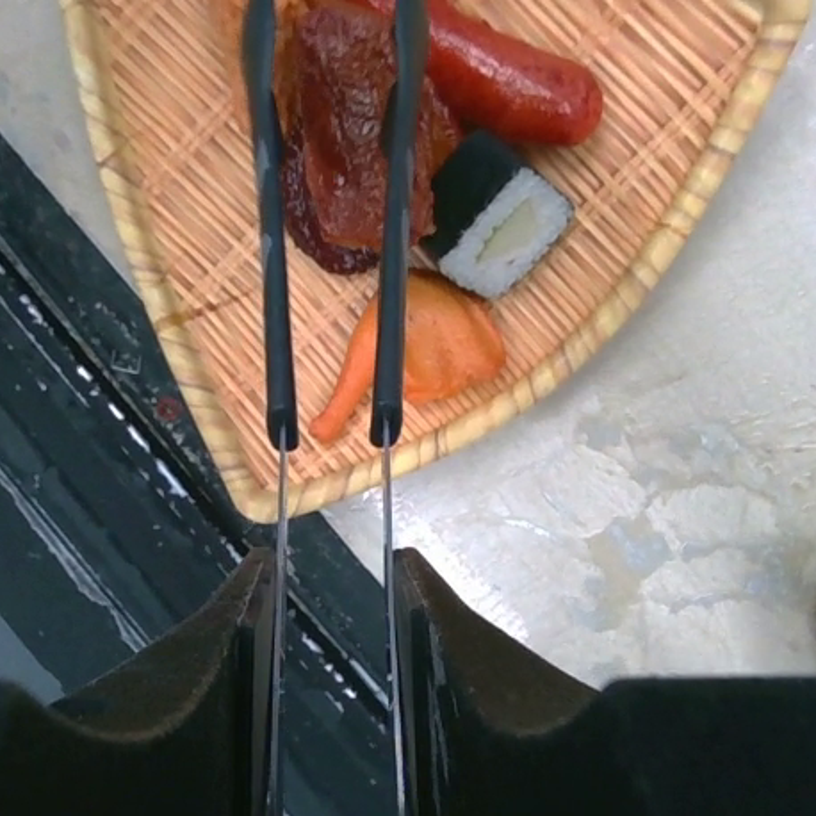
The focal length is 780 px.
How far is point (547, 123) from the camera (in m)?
0.235
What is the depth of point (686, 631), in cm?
28.8
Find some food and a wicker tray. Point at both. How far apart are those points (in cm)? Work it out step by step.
Food: at (501, 212), depth ≈ 22.9 cm
Wicker tray: at (685, 57), depth ≈ 22.8 cm
Difference across the image ≈ 7.2 cm
Depth difference = 22.9 − 22.8 = 0.1 cm
Distance = √(difference across the image² + depth difference²) = √(7.2² + 0.1²) = 7.2 cm
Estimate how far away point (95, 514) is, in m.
0.334
